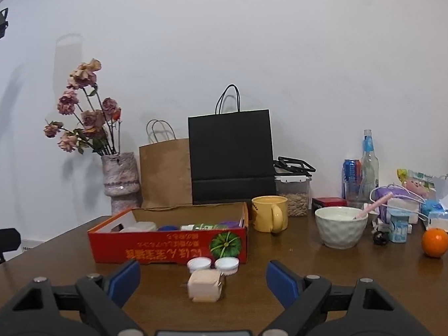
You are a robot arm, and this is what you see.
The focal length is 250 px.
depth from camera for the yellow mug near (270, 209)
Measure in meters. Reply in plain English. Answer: From the viewpoint of this photo, the yellow mug near (270, 209) is 0.586 meters away.
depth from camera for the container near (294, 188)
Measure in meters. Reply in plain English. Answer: From the viewpoint of this photo, the container near (294, 188) is 0.702 meters away.
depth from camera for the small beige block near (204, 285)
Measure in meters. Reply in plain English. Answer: From the viewpoint of this photo, the small beige block near (204, 285) is 0.335 meters away.
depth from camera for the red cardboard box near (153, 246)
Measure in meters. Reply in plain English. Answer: From the viewpoint of this photo, the red cardboard box near (153, 246) is 0.461 meters away.
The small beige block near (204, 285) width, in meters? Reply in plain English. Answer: The true width of the small beige block near (204, 285) is 0.050 meters.
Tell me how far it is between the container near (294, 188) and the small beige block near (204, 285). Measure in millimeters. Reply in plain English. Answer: The direct distance between the container near (294, 188) and the small beige block near (204, 285) works out to 483 millimeters.
